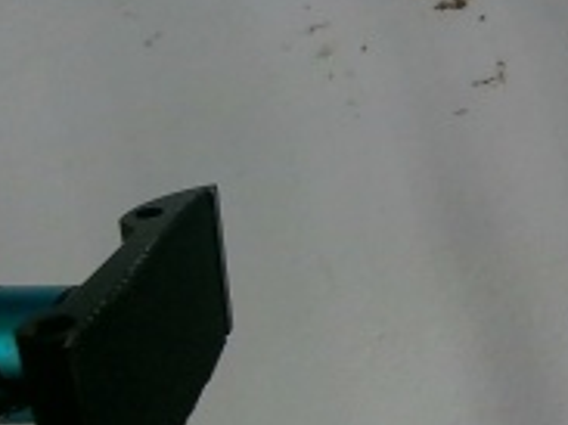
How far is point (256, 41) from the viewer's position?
0.878 feet

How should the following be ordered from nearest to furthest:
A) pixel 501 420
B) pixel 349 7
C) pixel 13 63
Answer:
pixel 501 420
pixel 349 7
pixel 13 63

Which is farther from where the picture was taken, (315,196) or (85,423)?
(315,196)

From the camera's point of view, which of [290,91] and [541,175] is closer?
[541,175]

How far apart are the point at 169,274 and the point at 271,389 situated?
178mm

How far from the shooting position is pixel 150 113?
0.901 feet

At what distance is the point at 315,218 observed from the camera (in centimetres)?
25.8

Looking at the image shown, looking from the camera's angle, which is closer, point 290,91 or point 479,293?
point 479,293

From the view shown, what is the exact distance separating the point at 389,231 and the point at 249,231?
0.05m

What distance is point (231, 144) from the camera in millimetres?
267

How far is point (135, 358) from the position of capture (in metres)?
0.08

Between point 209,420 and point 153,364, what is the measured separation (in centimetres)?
18.6

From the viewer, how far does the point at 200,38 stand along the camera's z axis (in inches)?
10.73

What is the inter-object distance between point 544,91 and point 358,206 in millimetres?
83

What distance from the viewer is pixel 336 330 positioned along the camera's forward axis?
25.3cm

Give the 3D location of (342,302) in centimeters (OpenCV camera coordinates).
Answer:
(2.3, 3.3, 25.3)

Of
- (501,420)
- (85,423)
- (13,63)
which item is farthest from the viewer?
(13,63)

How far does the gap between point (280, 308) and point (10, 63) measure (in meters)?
0.14

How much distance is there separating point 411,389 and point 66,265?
0.453ft

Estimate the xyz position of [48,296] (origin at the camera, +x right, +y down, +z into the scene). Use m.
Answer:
(-0.026, 0.009, 0.083)

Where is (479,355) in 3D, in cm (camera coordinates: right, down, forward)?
(7.2, 5.3, 24.1)

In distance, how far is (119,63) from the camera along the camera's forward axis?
27.9 centimetres

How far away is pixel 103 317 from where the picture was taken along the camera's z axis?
0.07 meters
